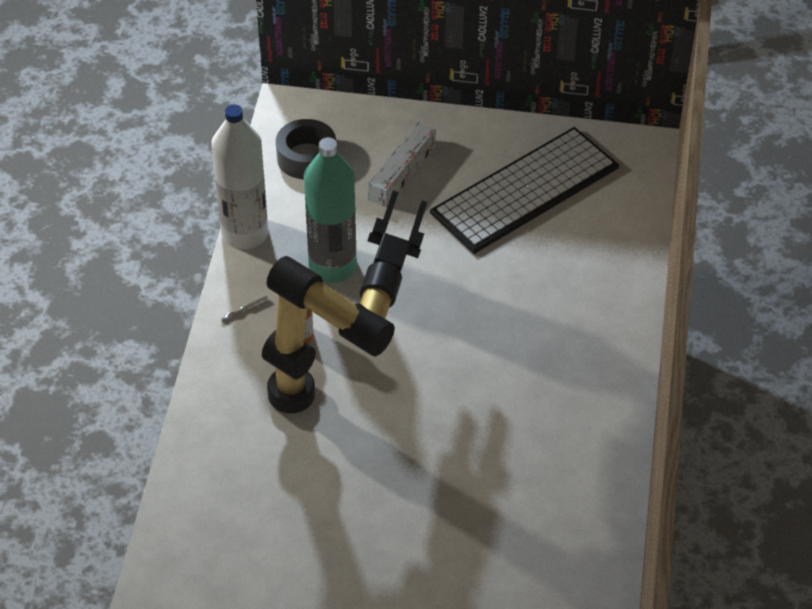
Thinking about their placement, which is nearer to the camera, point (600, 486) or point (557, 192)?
point (600, 486)

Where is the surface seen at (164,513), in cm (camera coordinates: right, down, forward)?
(-39.6, 34.2, 306.0)

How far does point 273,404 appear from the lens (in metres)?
3.187

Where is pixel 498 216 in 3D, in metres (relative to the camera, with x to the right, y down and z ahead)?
(0.171, -0.162, 3.461)

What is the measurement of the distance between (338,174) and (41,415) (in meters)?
1.204

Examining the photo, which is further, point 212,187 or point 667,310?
point 212,187

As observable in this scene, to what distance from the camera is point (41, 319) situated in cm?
424.5

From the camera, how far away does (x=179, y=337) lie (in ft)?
13.822

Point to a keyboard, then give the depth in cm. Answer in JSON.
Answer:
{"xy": [523, 189], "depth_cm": 350.5}

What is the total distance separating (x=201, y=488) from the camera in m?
3.092

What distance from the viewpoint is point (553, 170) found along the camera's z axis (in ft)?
11.610

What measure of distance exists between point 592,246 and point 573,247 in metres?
0.036

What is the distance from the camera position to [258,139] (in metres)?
3.273

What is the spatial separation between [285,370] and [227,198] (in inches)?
15.59

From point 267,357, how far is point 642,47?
98.5cm

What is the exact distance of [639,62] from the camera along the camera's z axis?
3.567 meters

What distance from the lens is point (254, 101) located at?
15.420 feet

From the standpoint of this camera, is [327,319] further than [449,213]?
No
